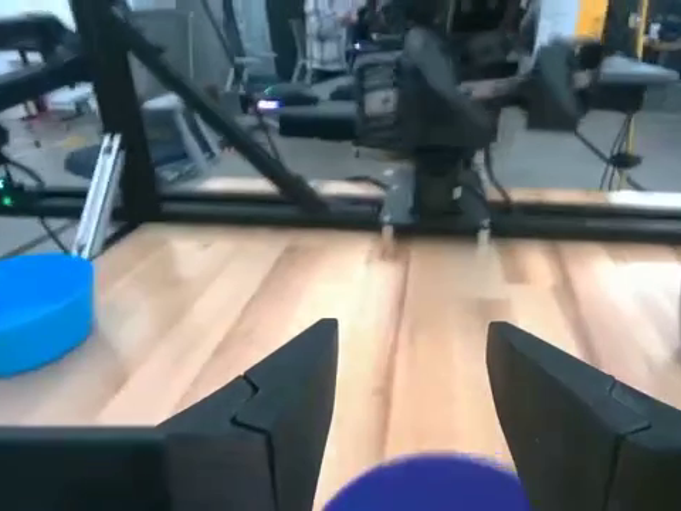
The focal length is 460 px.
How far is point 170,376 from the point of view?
13.03 inches

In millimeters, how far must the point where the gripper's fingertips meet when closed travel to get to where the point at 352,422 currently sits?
198

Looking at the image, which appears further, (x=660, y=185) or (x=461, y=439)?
(x=660, y=185)

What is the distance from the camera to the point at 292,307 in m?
0.40

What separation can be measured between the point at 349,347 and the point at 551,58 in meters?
0.25

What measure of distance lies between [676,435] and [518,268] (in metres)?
0.41

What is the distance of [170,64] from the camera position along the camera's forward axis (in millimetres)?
498

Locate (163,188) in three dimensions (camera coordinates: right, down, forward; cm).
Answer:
(-22.5, -8.6, 60.9)

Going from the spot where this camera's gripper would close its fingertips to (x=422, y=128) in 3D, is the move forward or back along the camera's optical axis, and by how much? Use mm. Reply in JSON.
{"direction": "forward", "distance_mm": 225}

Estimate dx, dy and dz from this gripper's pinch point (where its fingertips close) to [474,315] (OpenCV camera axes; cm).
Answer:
(9.4, 3.2, 27.0)

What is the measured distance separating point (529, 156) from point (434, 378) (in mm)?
3669

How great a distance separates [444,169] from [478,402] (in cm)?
27.9

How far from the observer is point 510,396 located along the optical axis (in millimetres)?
89

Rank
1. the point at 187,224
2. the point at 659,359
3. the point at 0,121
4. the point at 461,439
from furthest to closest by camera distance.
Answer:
1. the point at 0,121
2. the point at 187,224
3. the point at 659,359
4. the point at 461,439

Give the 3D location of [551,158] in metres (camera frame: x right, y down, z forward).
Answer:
(1.669, -0.770, 3.509)

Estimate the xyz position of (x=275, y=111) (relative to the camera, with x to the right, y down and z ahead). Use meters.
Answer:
(-0.123, -0.280, 0.908)

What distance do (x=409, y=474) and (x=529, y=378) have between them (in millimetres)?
147

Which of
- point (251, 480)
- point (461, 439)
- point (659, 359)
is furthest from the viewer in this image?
point (659, 359)

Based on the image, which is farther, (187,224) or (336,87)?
(336,87)

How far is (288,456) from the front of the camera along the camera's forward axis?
67 mm

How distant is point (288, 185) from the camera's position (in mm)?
536

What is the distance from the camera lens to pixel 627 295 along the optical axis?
1.290ft

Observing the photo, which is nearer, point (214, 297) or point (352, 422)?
point (352, 422)

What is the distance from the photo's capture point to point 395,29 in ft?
1.24

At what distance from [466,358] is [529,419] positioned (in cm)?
26.3

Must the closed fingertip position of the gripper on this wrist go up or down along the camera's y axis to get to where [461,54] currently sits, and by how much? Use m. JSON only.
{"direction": "up", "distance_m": 0.167}

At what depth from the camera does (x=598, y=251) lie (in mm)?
469
